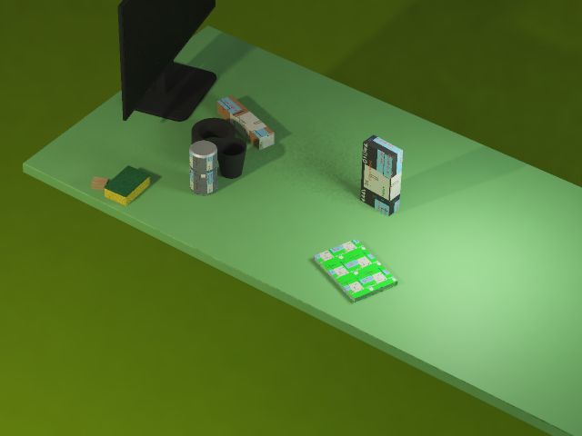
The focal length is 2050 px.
The depth of the spot at pixel (239, 120) is 5.06m.
The cup at pixel (231, 156) sits 4.89m from the camera.
From the viewpoint of this photo, the box at pixel (245, 123) is 5.05m away.
